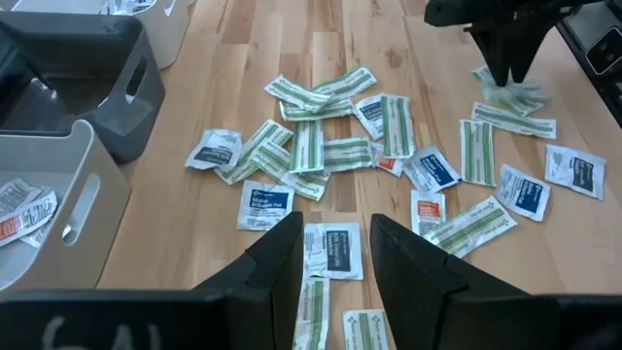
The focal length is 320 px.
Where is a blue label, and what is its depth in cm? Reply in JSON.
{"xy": [266, 199], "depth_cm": 30.6}
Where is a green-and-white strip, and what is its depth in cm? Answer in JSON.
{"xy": [476, 130], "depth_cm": 35.6}
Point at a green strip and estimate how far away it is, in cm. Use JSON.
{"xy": [482, 223], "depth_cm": 29.8}
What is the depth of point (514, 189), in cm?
31.8
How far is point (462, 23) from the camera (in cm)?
30.3
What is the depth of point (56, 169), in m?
0.31
